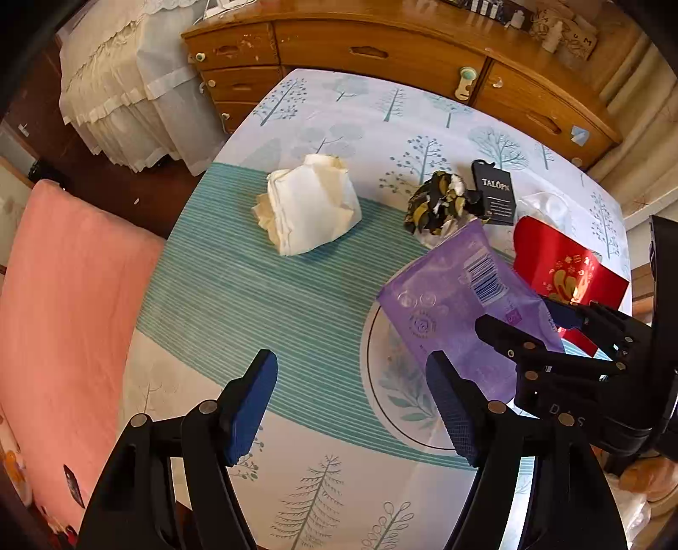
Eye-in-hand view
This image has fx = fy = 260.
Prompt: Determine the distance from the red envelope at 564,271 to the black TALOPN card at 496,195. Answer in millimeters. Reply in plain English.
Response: The real-world distance between the red envelope at 564,271 and the black TALOPN card at 496,195 is approximately 125 mm.

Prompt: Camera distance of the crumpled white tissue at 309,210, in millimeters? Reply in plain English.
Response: The distance from the camera to the crumpled white tissue at 309,210 is 209 mm.

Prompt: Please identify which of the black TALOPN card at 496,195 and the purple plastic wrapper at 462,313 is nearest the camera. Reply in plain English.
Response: Comparing how far the black TALOPN card at 496,195 and the purple plastic wrapper at 462,313 are from the camera, the nearer is the purple plastic wrapper.

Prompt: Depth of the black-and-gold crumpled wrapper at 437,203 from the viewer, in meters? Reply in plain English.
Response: The camera sees the black-and-gold crumpled wrapper at 437,203 at a depth of 0.206 m.

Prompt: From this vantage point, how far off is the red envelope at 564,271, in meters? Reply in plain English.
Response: The red envelope at 564,271 lies at roughly 0.171 m from the camera.

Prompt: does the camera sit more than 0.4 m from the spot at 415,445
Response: no

